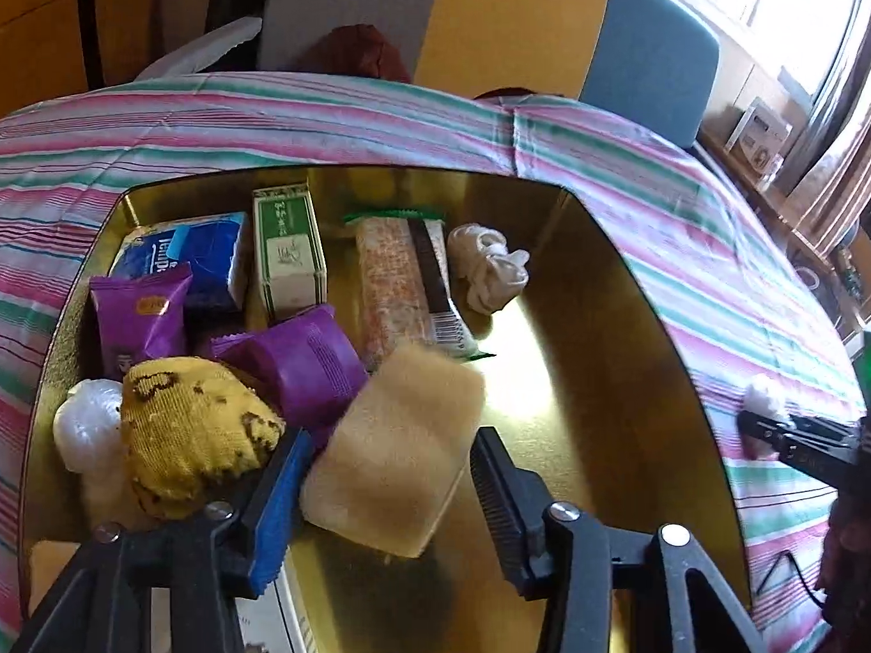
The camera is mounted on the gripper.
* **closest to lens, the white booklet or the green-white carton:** the white booklet
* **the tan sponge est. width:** 3.9 cm
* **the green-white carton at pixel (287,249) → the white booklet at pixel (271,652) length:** 15.9 cm
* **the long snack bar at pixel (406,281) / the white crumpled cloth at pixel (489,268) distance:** 4.9 cm
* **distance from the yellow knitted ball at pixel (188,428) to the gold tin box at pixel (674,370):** 20.8 cm
